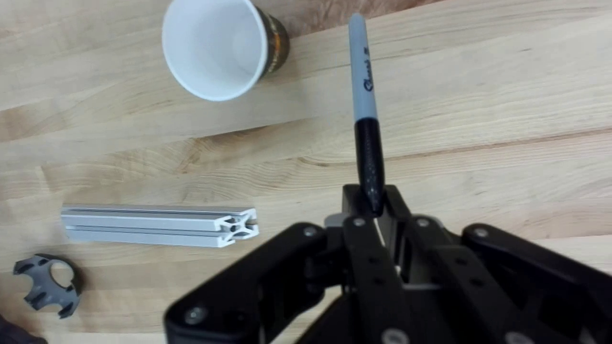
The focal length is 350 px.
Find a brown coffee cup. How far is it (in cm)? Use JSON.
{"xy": [277, 40], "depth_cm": 30.7}
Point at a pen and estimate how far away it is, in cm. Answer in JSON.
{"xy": [363, 81], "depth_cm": 18.4}
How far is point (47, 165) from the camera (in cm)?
50.2
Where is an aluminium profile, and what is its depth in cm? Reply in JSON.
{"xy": [158, 225], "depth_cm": 44.2}
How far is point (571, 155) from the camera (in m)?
0.34
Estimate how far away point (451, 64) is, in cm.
33.7
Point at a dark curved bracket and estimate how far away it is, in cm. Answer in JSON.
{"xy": [50, 285], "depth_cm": 55.2}
